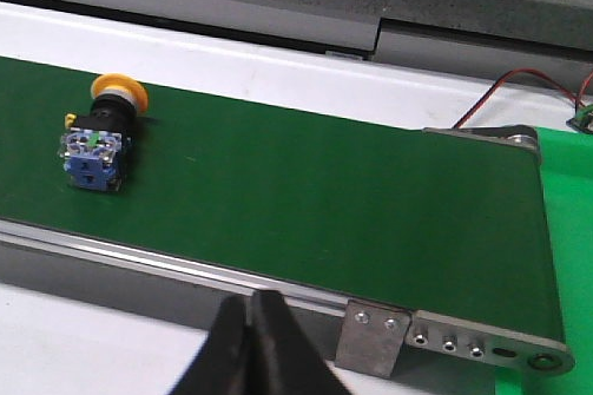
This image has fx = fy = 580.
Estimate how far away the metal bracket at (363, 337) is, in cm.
31.8
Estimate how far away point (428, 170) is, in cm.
37.9
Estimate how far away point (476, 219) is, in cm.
35.0
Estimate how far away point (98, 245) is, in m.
0.334
